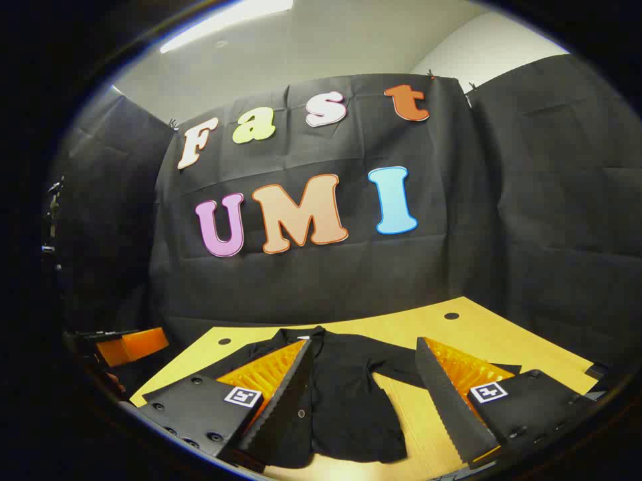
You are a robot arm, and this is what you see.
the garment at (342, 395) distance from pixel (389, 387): 105 mm.
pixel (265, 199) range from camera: 885 mm.
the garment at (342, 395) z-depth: 348 mm.
